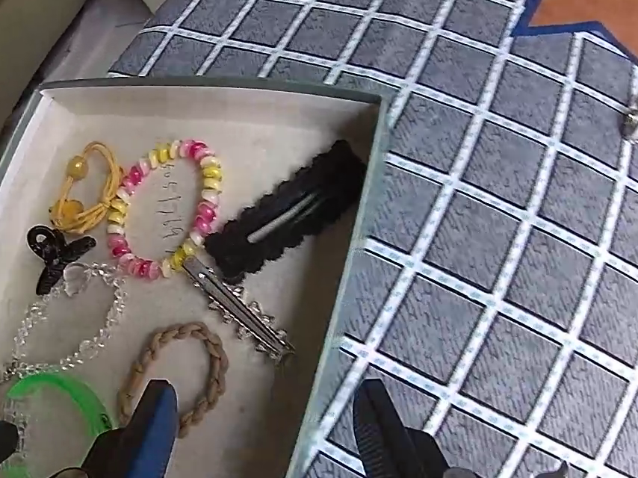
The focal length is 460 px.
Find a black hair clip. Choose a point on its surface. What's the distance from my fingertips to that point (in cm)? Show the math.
Where the fingertips would meet: pixel (266, 403), depth ~ 12.9 cm
Black hair clip: pixel (326, 186), depth ~ 20.1 cm
Forward = object depth - fingertip depth = 20.1 - 12.9 = 7.2 cm
Right of the fingertips ~ 2.7 cm
Down from the fingertips ~ -7.7 cm
Distance = sqrt(forward**2 + right**2 + down**2) = sqrt(7.2**2 + 2.7**2 + (-7.7)**2) = 10.9 cm
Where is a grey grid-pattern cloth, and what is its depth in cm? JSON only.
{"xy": [601, 304], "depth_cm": 16.3}
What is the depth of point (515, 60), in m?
0.198
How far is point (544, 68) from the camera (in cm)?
19.2
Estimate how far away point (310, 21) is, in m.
0.242
